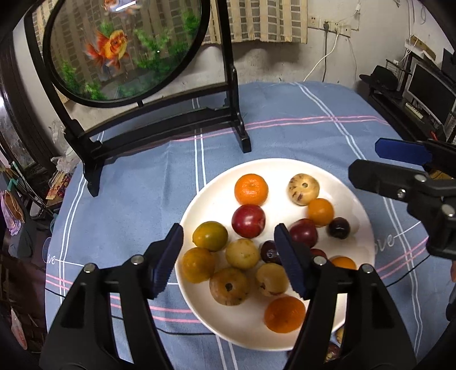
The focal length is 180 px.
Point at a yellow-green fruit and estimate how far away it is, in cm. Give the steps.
Location: (211, 234)
Edges: (195, 230), (227, 241)
Size in pixels = sqrt((227 - 195)^2 + (241 - 230)^2) = 34 px
Real size ≈ 3.9 cm
Depth = focal length * real size / size in pixels = 180 * 3.9 / 34 = 20.6 cm
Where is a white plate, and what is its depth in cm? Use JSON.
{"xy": [239, 324], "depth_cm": 14.6}
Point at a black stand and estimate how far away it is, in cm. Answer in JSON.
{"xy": [94, 154], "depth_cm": 31.0}
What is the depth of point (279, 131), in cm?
33.3
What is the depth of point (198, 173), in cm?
30.2
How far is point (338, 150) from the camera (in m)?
0.28
